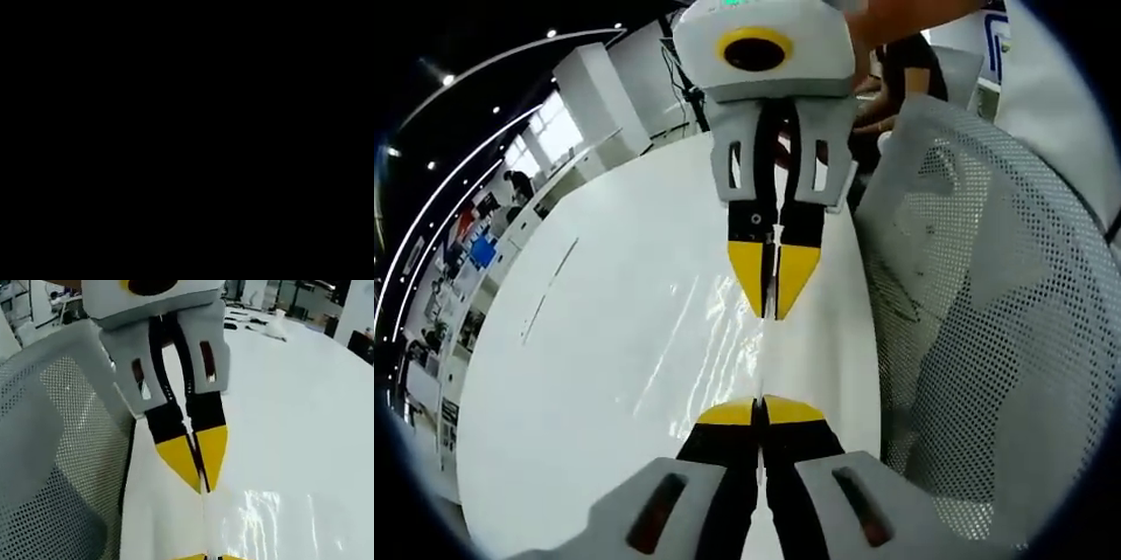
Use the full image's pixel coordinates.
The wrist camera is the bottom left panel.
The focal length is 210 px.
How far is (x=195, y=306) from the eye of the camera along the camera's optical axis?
114 millimetres

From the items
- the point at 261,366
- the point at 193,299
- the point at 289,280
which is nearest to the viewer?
the point at 193,299

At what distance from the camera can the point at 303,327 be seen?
4.182 ft

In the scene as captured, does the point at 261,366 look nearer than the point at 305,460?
No

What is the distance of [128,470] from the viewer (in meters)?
0.259

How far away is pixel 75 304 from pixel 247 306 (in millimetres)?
3972

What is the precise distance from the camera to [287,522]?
0.190 m

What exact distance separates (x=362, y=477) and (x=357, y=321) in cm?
261.8

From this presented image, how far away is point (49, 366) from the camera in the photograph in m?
0.208

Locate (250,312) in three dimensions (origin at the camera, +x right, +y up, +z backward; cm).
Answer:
(42.5, 78.3, -134.0)

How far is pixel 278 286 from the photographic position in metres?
4.343

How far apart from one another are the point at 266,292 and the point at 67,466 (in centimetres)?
589.0

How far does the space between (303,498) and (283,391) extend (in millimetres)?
262

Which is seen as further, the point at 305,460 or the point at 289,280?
the point at 289,280

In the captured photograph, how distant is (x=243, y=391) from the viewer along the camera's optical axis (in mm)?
395

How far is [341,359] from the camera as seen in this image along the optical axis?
78.6 cm

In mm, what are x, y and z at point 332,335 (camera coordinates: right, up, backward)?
(1906, 1260, -2266)
